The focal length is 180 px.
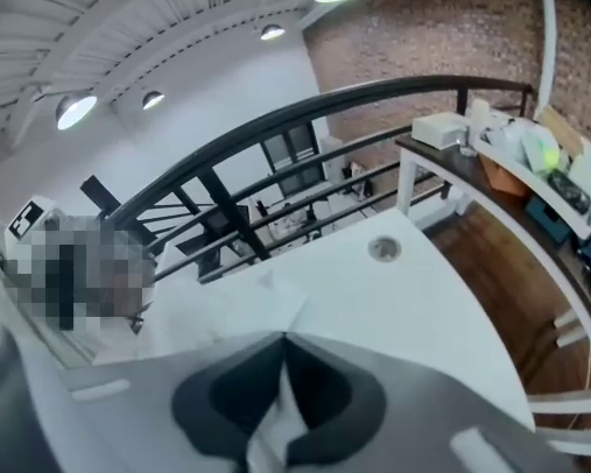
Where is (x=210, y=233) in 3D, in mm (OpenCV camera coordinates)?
(-1579, -68, 3054)

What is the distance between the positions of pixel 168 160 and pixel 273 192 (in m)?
3.632

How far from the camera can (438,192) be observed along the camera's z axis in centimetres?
110.5

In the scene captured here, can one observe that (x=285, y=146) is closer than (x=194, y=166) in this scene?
No

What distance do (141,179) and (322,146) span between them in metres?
6.090

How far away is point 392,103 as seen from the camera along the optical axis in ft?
8.940

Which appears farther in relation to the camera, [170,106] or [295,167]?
[170,106]

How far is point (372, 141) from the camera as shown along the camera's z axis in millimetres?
714

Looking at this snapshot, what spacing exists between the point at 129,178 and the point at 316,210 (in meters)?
5.913

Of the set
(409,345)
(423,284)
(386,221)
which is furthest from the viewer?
(386,221)

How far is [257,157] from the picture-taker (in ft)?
18.346

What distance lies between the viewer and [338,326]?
0.877 ft

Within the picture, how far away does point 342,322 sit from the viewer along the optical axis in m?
0.271

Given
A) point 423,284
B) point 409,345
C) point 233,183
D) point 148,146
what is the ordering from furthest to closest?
point 233,183, point 148,146, point 423,284, point 409,345

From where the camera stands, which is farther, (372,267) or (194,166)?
(194,166)

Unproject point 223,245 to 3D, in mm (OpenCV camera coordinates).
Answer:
(-373, 43, 861)

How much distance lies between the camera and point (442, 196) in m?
1.161

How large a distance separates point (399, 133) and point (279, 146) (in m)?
5.894

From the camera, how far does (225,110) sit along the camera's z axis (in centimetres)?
428.1

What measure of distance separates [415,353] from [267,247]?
839 millimetres

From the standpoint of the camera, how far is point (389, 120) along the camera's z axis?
9.982 ft

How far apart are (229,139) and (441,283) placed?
2.277 ft

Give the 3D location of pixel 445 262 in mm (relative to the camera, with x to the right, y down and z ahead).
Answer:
(287, 45, 278)
